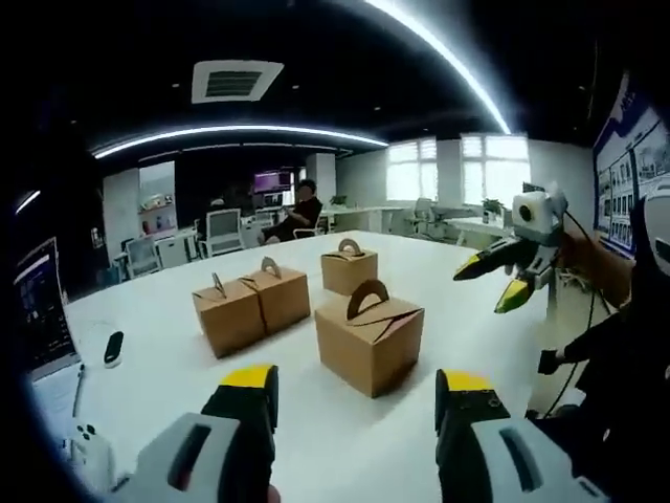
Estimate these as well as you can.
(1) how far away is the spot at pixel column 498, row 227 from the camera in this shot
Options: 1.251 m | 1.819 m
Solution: 1.819 m
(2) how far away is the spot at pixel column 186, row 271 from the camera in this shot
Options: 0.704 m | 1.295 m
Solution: 0.704 m
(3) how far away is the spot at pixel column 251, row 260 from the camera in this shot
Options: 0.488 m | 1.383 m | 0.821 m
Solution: 0.821 m
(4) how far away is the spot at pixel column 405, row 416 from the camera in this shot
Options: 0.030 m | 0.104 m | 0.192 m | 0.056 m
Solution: 0.192 m
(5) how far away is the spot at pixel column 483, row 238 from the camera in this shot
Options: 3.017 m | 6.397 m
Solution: 3.017 m
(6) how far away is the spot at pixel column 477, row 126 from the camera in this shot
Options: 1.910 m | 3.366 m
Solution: 3.366 m
